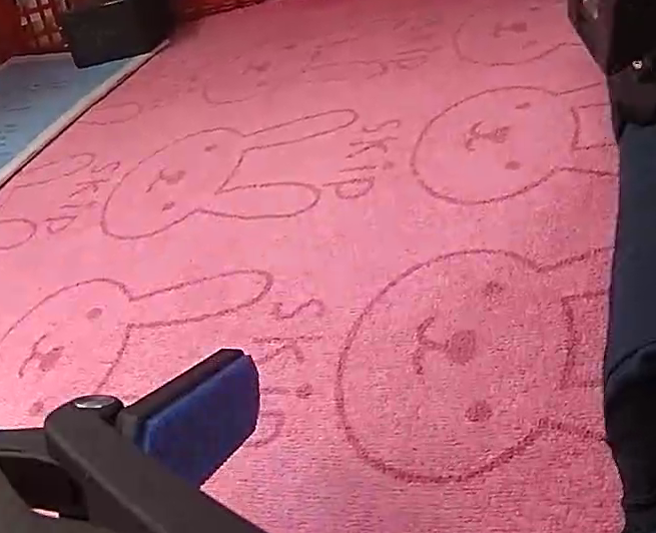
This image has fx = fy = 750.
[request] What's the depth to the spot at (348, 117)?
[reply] 30.3 centimetres
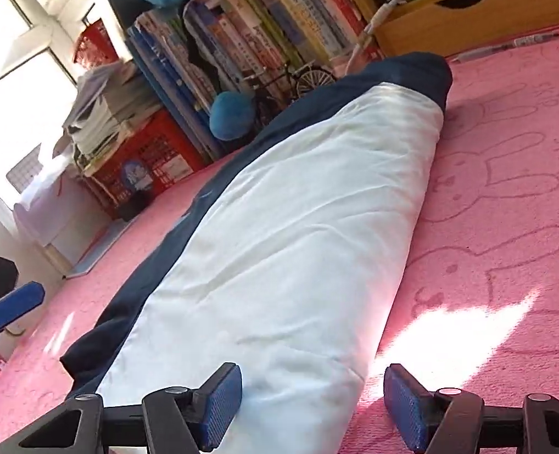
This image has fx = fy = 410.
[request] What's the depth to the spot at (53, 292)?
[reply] 80.4 centimetres
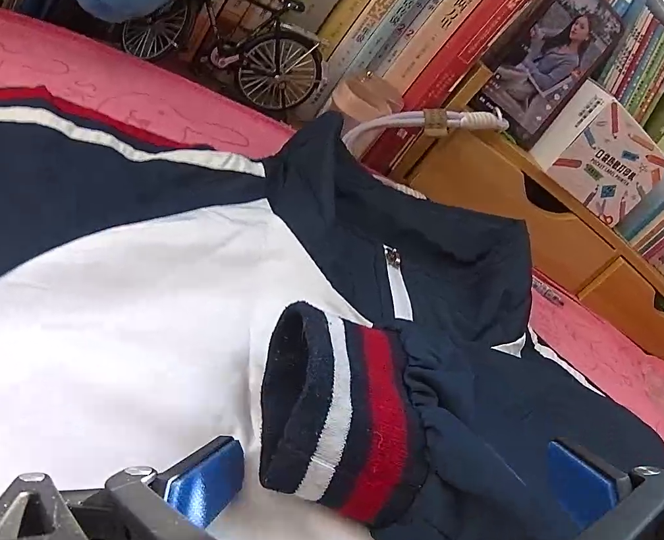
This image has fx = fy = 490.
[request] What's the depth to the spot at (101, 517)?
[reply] 7.8 centimetres
